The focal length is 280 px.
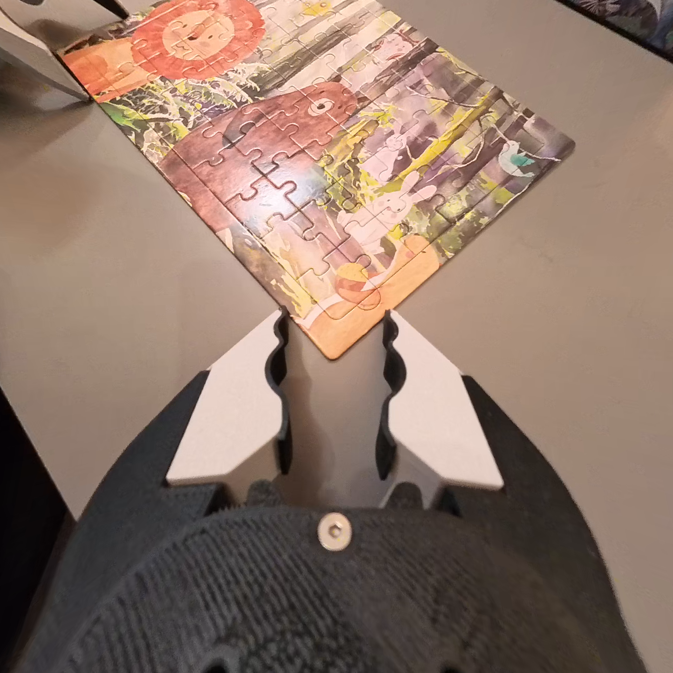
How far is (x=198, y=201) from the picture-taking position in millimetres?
173

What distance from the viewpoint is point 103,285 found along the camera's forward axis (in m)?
0.159

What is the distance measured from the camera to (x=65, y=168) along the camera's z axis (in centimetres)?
17.9

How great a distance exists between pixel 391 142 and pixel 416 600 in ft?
0.728

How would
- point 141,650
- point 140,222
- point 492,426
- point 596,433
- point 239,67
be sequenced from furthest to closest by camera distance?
point 239,67
point 140,222
point 596,433
point 492,426
point 141,650

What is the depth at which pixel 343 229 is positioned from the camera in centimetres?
16.9

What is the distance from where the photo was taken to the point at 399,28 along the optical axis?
21.4cm

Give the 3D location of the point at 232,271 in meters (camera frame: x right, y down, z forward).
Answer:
(-0.059, -0.037, 0.162)

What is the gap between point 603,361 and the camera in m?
0.149

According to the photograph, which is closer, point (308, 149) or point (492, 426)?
point (492, 426)

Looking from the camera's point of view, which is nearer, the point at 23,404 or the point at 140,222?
the point at 23,404

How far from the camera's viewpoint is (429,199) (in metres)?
0.175

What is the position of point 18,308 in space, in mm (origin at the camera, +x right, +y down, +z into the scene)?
(-175, -15, 155)

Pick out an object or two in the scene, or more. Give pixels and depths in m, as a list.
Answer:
- grey table (109, 236): 0.167 m
- puzzle (327, 145): 0.185 m

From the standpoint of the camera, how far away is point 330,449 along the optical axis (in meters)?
0.137

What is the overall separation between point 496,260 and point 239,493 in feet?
0.565

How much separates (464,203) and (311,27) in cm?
18.6

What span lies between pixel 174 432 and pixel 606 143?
0.291 metres
